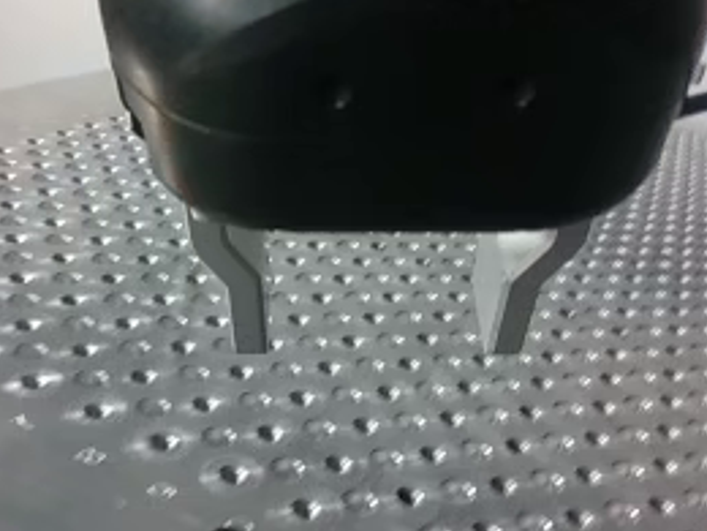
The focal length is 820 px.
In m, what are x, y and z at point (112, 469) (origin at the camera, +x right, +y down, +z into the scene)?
(-0.056, 0.048, 0.190)

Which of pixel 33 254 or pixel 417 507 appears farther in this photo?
pixel 33 254

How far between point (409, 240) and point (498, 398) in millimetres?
114

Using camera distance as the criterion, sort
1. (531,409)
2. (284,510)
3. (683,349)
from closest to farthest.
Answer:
(284,510) < (531,409) < (683,349)

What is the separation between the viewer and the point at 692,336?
33.0cm

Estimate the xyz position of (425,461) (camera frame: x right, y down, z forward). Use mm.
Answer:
(19, 52, 220)

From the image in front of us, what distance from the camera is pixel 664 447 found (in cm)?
25.3

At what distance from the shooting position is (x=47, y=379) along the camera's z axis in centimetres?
21.5

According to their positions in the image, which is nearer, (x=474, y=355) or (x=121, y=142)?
(x=474, y=355)

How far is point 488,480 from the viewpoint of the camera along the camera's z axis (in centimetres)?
21.9

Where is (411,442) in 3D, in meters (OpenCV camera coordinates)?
(0.016, 0.049, 0.226)

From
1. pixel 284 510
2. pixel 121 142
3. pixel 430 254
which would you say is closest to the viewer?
pixel 284 510

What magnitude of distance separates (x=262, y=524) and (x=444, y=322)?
0.126 metres

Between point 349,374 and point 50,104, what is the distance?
25.4cm

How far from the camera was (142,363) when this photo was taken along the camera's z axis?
23.1cm

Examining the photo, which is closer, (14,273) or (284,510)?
(284,510)

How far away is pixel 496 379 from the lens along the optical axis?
0.267 metres

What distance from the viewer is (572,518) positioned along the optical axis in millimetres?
212

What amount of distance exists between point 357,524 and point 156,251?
141mm

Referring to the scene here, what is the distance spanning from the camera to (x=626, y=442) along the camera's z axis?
0.820 ft

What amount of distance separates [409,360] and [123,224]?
0.124 m

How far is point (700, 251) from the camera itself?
42.4cm
